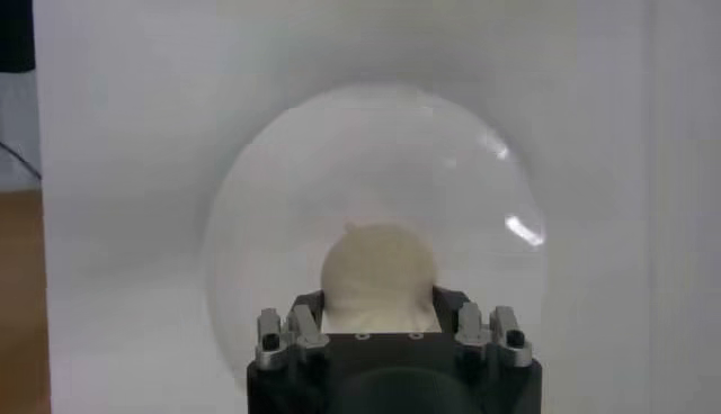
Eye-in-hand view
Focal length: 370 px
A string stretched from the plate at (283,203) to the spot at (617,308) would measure 384 millimeters.
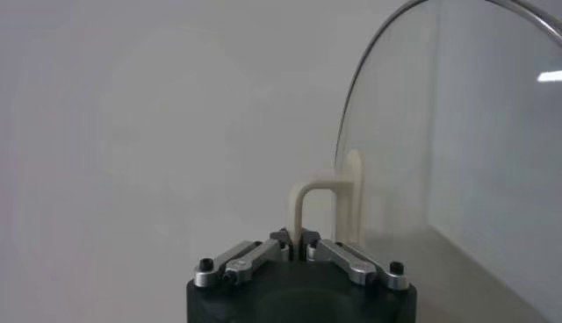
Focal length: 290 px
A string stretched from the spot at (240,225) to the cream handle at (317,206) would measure 173 millimeters.
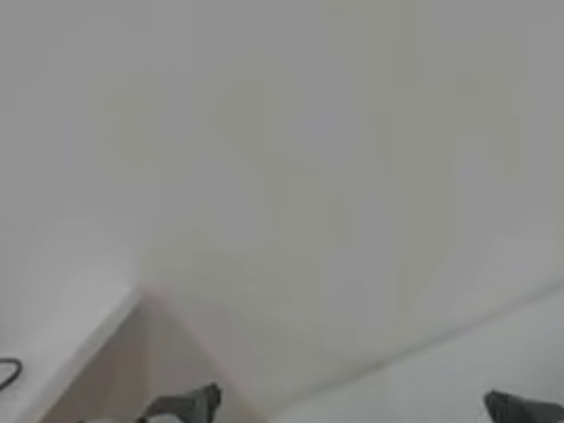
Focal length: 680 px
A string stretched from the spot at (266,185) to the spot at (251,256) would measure 80 millimeters.
